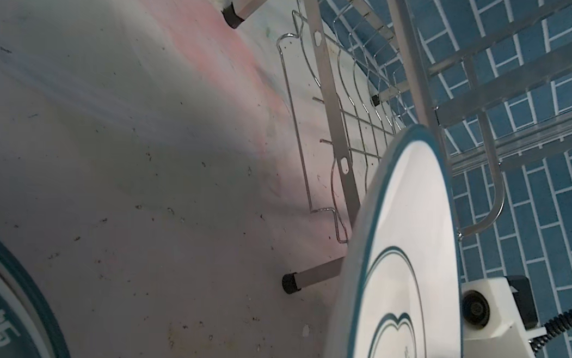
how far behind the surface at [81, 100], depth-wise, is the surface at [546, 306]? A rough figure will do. 42 cm.
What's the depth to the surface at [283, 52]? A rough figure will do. 41 cm.
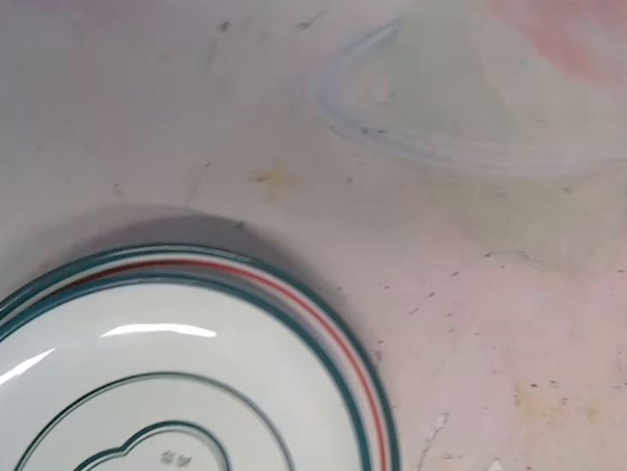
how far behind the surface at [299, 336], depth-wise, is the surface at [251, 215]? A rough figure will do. 4 cm.
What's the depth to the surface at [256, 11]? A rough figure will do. 33 cm.
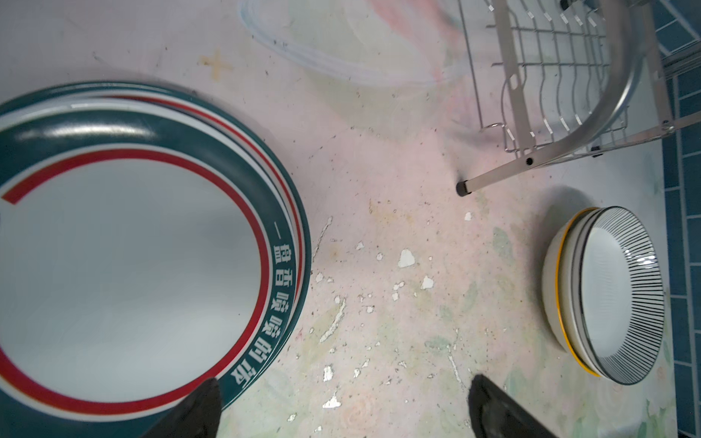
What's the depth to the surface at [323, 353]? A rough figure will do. 21 cm.
